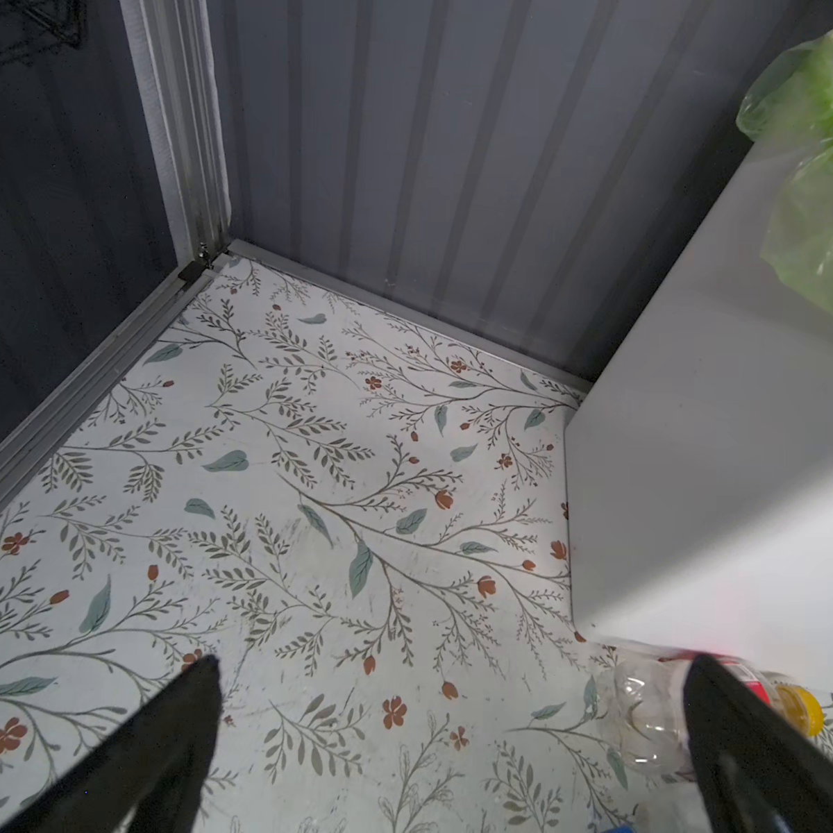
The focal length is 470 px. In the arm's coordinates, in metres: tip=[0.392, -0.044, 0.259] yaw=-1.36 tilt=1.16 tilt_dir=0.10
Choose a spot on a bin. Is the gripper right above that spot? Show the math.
Bin: pixel (794, 505)
Where the gripper would land: (344, 779)
Offset right in the picture ≈ 0.157 m
Offset up in the picture ≈ 0.075 m
Picture right, in the arm's axes = (cos(yaw), sin(yaw)) = (cos(-1.36), sin(-1.36)) = (0.209, -0.978)
Picture up, in the arm's axes = (-sin(yaw), cos(yaw)) = (0.978, 0.209)
Move = offset right × picture right + offset up × picture up = 0.157 × (0.209, -0.978) + 0.075 × (0.978, 0.209) = (0.106, -0.138) m
New position = tip + move = (0.392, -0.044) + (0.106, -0.138) = (0.498, -0.182) m
Distance to move = √(0.106² + (-0.138)²) = 0.174 m
Lined up (within 0.02 m)? 0.174 ≥ 0.02, so no
